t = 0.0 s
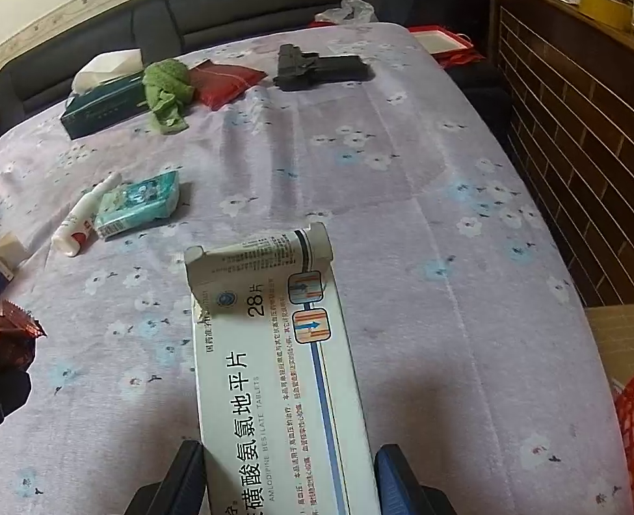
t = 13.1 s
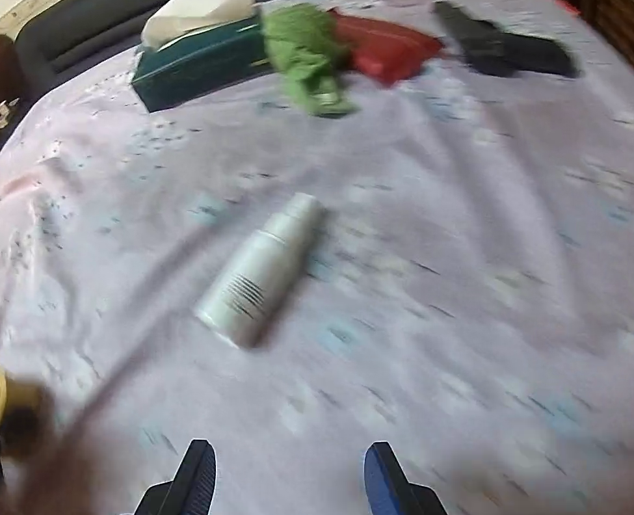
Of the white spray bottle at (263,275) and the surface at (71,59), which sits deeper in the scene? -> the surface at (71,59)
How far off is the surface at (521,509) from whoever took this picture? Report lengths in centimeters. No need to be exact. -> 13 centimetres
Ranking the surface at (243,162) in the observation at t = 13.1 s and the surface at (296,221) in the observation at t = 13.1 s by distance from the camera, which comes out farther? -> the surface at (243,162) in the observation at t = 13.1 s
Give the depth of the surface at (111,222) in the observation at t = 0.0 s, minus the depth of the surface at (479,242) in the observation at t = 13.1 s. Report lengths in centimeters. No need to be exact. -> 10 centimetres
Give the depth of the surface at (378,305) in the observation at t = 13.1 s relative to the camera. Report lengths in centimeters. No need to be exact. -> 21 centimetres
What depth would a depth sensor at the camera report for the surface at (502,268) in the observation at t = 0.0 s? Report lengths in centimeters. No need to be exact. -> 24 centimetres
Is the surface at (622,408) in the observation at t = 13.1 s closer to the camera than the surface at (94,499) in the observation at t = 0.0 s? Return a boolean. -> true
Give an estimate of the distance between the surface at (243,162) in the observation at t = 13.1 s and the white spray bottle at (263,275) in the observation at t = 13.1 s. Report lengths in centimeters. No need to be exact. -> 12 centimetres
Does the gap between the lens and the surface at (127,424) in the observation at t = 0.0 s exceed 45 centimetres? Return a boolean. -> false
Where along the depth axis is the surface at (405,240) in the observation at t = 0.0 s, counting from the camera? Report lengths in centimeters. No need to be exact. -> 27 centimetres
